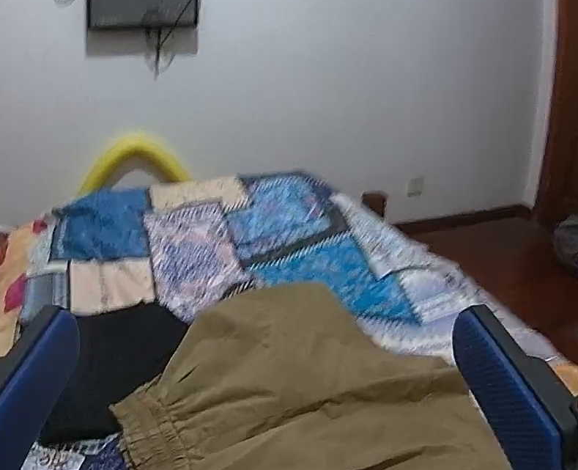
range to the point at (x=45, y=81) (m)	1.40
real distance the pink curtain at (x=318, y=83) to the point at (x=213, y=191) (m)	can't see any pink curtain
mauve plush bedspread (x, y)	no mauve plush bedspread visible
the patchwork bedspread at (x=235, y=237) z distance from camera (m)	0.92
